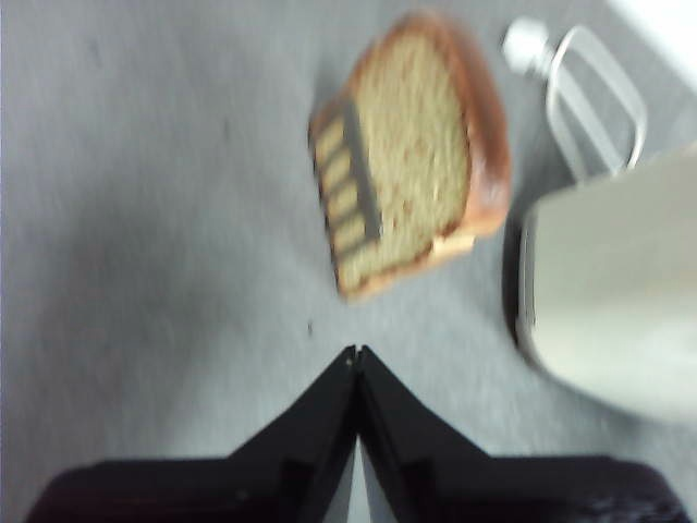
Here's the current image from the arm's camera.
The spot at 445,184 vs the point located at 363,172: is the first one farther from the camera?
No.
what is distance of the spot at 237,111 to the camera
11.4 in.
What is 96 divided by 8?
It is 12.
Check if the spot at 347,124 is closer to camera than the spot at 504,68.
Yes.
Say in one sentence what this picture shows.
A gripper's dark fingers point toward something that looks like a slice of bread, lying on a grey surface near a pale rounded object.
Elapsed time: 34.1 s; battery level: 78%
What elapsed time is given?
The elapsed time is 34.1 s.
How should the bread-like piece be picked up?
Grip it gently by its opposite edges so it isn't squashed.
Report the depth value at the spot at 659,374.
12.7 in.
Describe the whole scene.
A slice-shaped piece with a brown crust and a dark slotted strip along one side lies on a plain grey surface. To the right is a cream, rounded object that is partly out of view, with a looped white cord above it. The dark fingers of a gripper come in from the bottom edge, and the image is rather blurry.
